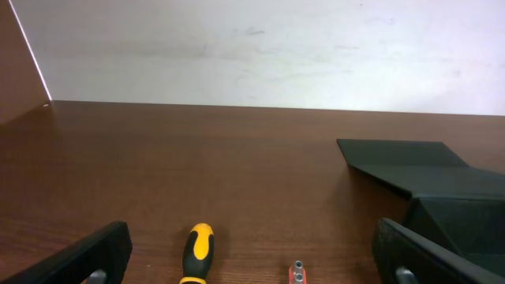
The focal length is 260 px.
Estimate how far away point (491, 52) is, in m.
0.542
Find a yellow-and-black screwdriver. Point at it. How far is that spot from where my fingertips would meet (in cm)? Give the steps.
Where the fingertips would meet: at (250, 233), depth ≈ 9.5 cm
Yellow-and-black screwdriver: at (199, 248), depth ≈ 24.8 cm
Ahead = object depth − fingertip depth = 24.8 − 9.5 = 15.3 cm
Right of the fingertips ≈ -5.2 cm
Down from the fingertips ≈ 7.0 cm
Total distance = √(ahead² + right² + down²) = √(15.3² + (-5.2)² + 7.0²) = 17.6 cm
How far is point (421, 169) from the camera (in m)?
0.414
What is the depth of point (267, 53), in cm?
56.4
